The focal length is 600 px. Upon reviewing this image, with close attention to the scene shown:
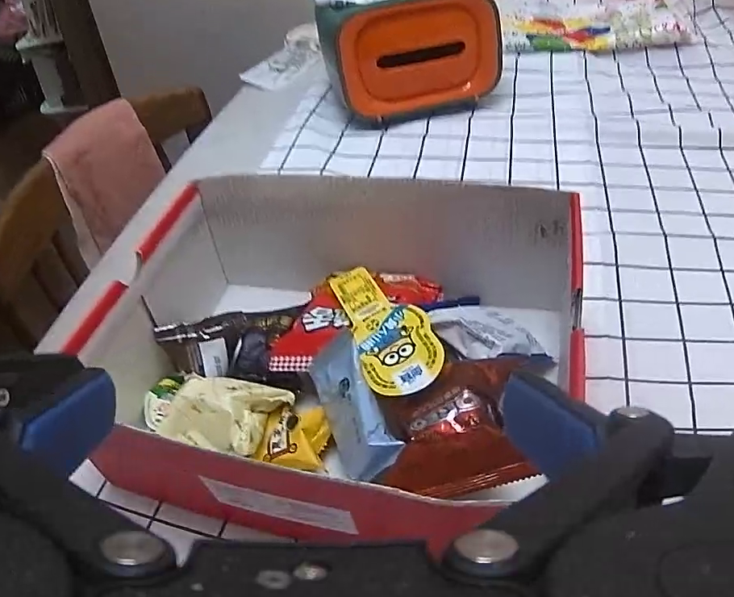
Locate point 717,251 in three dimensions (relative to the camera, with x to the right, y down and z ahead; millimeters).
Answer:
(302, -32, 452)

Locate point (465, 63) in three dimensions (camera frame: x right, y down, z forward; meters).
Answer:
(0.114, -0.258, 0.626)

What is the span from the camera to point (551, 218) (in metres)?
0.38

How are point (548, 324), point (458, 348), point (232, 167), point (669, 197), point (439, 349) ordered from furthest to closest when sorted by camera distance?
1. point (232, 167)
2. point (669, 197)
3. point (548, 324)
4. point (458, 348)
5. point (439, 349)

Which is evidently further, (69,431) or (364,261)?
(364,261)

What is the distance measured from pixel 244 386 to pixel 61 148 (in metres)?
0.50

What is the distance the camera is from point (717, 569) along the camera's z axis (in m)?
0.05

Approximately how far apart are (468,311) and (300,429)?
14.1cm

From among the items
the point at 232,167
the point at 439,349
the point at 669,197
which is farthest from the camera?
the point at 232,167

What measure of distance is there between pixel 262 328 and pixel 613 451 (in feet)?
1.15

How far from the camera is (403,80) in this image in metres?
0.62

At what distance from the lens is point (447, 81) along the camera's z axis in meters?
0.64

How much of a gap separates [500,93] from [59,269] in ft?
1.99

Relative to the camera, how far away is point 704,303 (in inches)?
16.36

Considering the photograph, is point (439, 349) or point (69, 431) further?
point (439, 349)

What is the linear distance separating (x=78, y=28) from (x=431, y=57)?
8.147 feet

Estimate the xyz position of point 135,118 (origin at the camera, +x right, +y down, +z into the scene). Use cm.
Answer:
(-31.7, -24.4, 75.6)

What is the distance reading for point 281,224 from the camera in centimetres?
44.4

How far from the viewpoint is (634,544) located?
0.06m

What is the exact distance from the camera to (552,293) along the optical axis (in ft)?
1.38

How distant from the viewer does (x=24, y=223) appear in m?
0.63

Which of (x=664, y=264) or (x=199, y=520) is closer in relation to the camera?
(x=199, y=520)

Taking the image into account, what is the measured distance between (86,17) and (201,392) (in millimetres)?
2710
